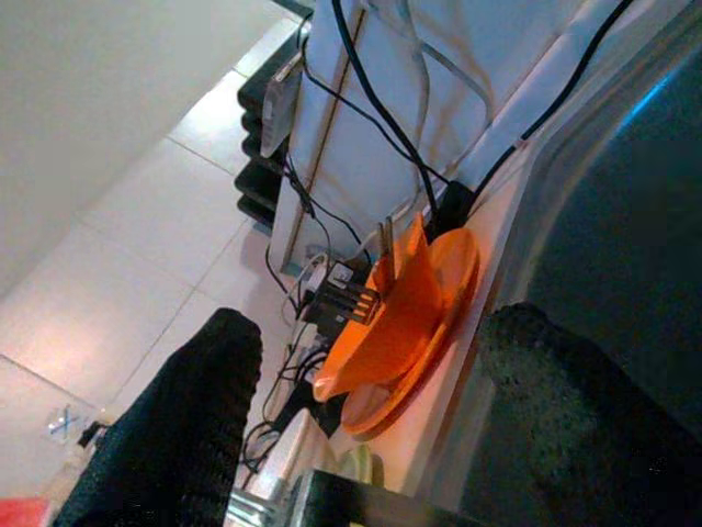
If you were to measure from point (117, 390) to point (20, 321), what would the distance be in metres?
0.225

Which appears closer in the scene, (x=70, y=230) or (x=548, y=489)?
(x=548, y=489)

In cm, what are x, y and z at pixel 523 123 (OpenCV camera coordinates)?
(15.3, -12.0, 39.3)

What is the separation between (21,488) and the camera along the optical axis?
744 millimetres

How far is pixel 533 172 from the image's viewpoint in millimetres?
339

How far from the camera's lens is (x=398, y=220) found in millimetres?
588

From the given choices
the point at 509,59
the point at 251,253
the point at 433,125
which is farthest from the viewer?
the point at 251,253

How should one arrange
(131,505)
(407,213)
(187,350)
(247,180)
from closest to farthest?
(131,505), (187,350), (407,213), (247,180)

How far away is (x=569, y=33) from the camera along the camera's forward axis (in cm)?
33.4

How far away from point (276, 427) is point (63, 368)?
472 mm

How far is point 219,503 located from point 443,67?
1.343 ft

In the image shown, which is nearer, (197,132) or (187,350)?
(187,350)

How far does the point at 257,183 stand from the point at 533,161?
508mm

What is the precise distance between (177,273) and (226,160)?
26.3cm

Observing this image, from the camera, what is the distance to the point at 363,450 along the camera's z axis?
311 mm

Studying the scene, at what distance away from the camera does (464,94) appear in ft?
1.377

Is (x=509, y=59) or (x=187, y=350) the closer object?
(x=187, y=350)

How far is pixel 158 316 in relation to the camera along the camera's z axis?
844mm

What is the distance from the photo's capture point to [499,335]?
94 mm

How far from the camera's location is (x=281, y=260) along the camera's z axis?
826 millimetres

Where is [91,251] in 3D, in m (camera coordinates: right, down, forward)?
(-0.512, -0.012, 0.863)

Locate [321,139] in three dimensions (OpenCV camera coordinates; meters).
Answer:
(-0.037, -0.143, 0.534)

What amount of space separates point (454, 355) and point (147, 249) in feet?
2.449
